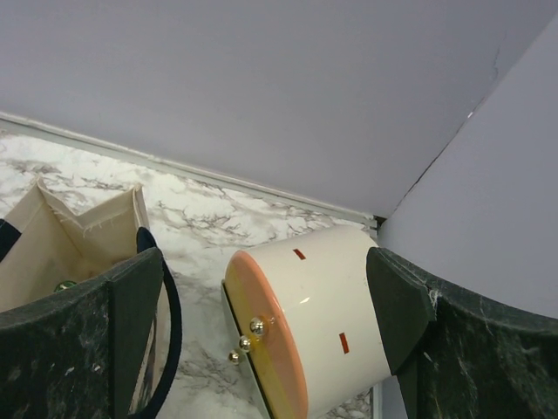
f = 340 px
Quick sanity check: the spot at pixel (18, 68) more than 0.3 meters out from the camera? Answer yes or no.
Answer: yes
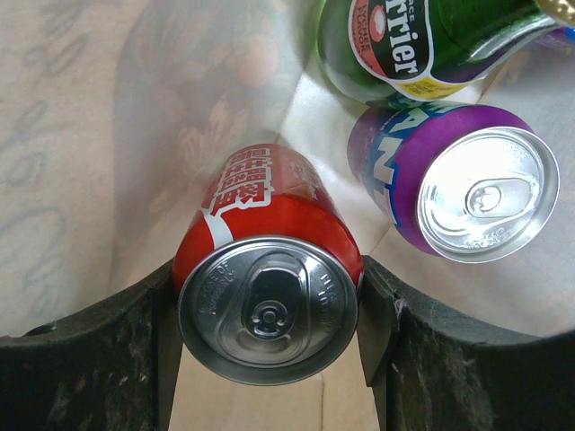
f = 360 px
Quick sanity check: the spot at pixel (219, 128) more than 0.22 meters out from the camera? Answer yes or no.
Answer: no
